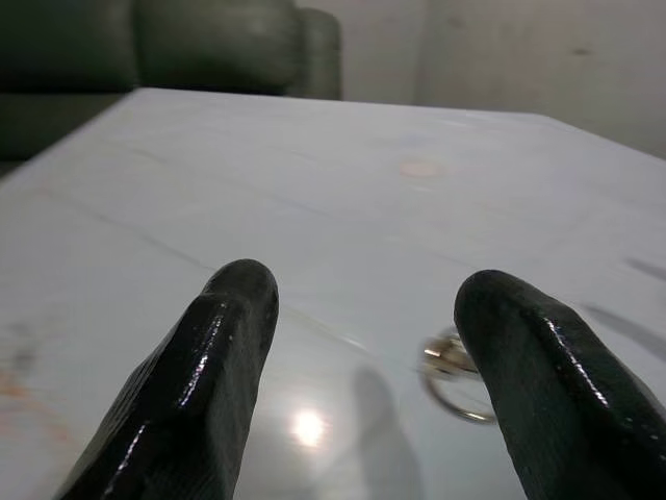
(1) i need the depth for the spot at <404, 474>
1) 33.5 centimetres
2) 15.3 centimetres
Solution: 2
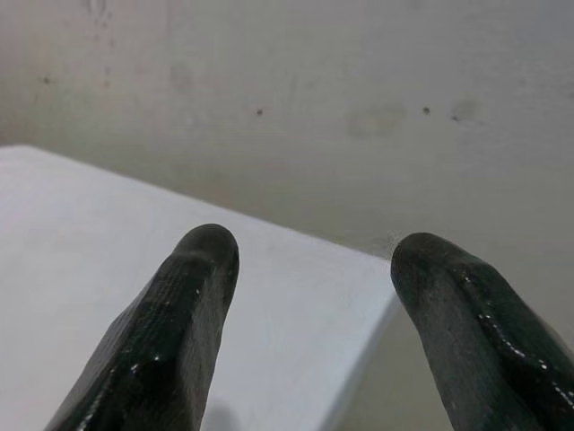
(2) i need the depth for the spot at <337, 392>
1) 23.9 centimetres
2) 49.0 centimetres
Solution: 1
